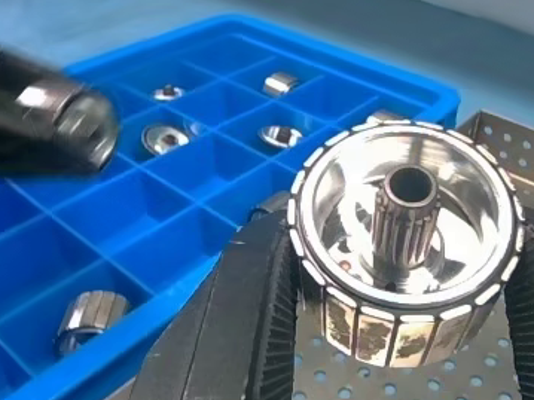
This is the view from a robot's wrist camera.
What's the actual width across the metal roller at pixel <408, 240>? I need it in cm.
About 3.2 cm, judging by the image.

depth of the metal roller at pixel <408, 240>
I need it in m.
Looks like 0.083 m.

